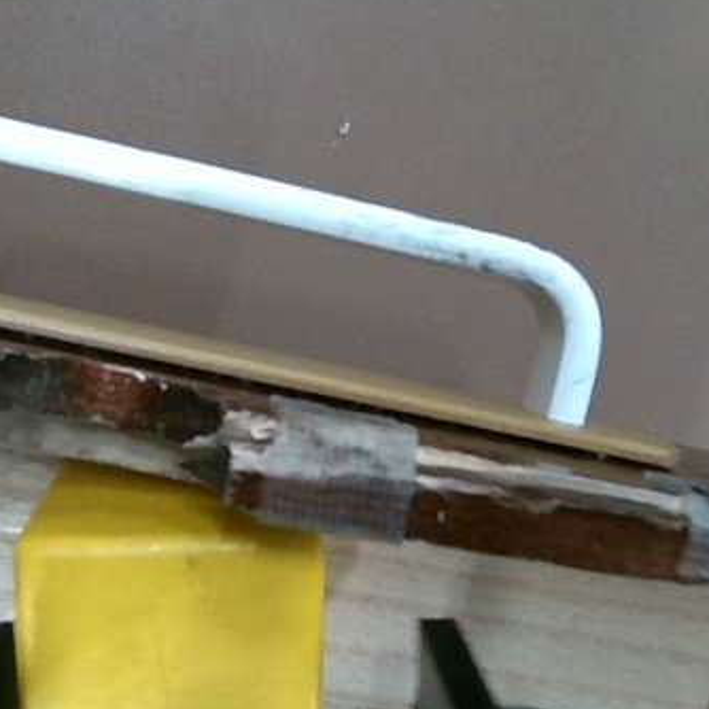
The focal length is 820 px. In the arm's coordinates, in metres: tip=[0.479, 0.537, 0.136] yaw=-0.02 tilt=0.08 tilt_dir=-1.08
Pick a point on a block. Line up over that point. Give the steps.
Block: at (175, 665)
Spot straight below the gripper: (218, 646)
Error right in the picture: about -0.006 m
Error up in the picture: about 0.017 m (measured in the arm's xy plane; from this camera angle, the point appears below the landing spot)
Picture right, in the arm's axes = (cos(yaw), sin(yaw)) = (cos(-0.02), sin(-0.02)) = (1.000, -0.020)
Picture up, in the arm's axes = (-sin(yaw), cos(yaw)) = (0.020, 1.000)
Move = error right * picture right + error up * picture up = -0.006 * (1.000, -0.020) + 0.017 * (0.020, 1.000) = (-0.006, 0.017) m
Target = tip + move = (0.479, 0.537) + (-0.006, 0.017) = (0.473, 0.554) m
Length of the move = sqrt((-0.006)^2 + 0.017^2) = 0.018 m
Lined up before the move (within 0.02 m)? 0.018 < 0.02, so yes
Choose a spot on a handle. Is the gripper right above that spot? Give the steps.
Handle: at (141, 162)
Spot straight below the gripper: (218, 646)
Error right in the picture: about -0.011 m
Error up in the picture: about 0.094 m
Picture right, in the arm's axes = (cos(yaw), sin(yaw)) = (cos(-0.02), sin(-0.02)) = (1.000, -0.020)
Picture up, in the arm's axes = (-sin(yaw), cos(yaw)) = (0.020, 1.000)
Move = error right * picture right + error up * picture up = -0.011 * (1.000, -0.020) + 0.094 * (0.020, 1.000) = (-0.009, 0.094) m
Target = tip + move = (0.479, 0.537) + (-0.009, 0.094) = (0.470, 0.631) m
Length of the move = sqrt((-0.009)^2 + 0.094^2) = 0.094 m
Lined up (within 0.02 m)? 0.094 >= 0.02, so no
